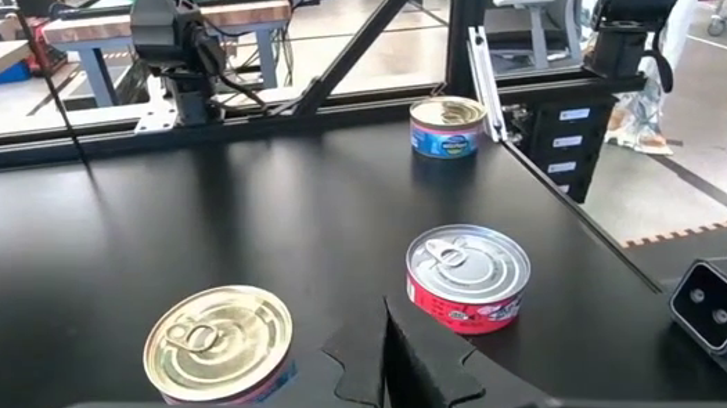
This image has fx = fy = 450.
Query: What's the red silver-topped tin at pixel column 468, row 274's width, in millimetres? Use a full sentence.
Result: The real-world width of the red silver-topped tin at pixel column 468, row 274 is close to 82 millimetres.
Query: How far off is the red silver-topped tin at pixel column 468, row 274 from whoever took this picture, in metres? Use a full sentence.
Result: The camera sees the red silver-topped tin at pixel column 468, row 274 at a depth of 0.311 metres.
